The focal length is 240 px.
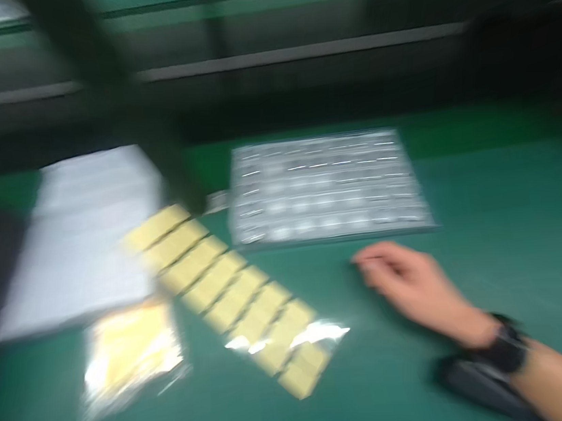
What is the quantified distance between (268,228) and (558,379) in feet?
1.177

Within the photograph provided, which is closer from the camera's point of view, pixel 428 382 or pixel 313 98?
pixel 428 382

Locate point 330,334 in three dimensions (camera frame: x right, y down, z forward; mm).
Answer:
(65, 161, 318)

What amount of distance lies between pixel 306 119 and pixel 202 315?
1092 mm

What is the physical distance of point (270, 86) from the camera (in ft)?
3.827

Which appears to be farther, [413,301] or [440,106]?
[440,106]

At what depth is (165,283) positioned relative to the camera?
344mm

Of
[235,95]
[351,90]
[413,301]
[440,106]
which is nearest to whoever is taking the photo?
[413,301]

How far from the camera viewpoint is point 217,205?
43.2cm

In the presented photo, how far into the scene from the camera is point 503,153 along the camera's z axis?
2.585ft

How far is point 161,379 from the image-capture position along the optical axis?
0.306 m

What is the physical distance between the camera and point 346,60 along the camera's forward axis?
1.015 meters

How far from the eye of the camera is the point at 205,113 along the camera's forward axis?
1.239 metres

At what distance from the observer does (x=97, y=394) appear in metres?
0.293

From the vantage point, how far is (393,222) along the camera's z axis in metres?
0.382

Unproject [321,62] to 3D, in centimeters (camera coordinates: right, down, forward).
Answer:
(17.2, -63.3, 103.9)

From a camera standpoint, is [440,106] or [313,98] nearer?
[440,106]

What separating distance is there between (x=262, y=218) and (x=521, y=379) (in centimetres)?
35.5

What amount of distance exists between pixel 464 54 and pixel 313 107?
58.4cm

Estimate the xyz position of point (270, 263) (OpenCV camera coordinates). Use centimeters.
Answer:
(-1.7, 8.3, 38.1)

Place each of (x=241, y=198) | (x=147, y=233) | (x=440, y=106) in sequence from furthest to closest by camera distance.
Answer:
(x=440, y=106) → (x=241, y=198) → (x=147, y=233)

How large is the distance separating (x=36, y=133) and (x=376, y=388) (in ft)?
6.056

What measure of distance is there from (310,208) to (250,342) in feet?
0.711
